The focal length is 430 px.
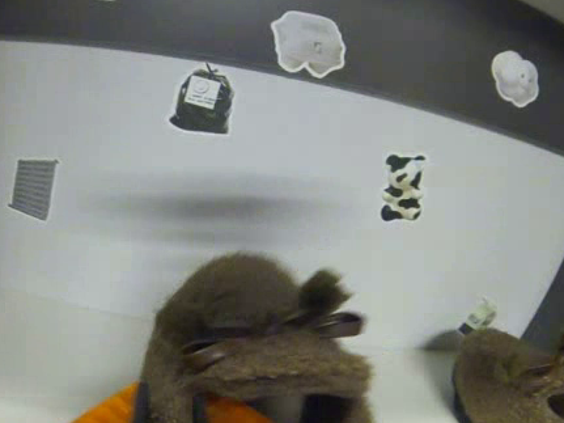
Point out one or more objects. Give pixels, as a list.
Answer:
- small bow (339,326)

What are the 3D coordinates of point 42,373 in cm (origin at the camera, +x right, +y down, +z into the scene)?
(-13.1, 11.0, 19.6)

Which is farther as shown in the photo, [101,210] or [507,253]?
[507,253]

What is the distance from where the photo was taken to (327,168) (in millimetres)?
254

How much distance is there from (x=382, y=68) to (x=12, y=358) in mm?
298

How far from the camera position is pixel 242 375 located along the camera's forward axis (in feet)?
0.447

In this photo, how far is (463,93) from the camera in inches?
9.86

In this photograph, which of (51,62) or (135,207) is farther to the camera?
(135,207)

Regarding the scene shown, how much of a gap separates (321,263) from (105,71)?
193 mm

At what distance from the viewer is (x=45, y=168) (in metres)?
0.224

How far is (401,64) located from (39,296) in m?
0.300

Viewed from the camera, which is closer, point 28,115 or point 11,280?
point 28,115

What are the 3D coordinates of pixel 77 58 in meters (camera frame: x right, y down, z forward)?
(-0.112, -0.101, 0.203)

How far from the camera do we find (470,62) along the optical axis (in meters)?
0.243

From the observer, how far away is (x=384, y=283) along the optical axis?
0.966 feet

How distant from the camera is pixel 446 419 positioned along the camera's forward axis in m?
0.243

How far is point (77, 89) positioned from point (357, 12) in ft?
0.570

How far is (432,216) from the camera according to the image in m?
0.280
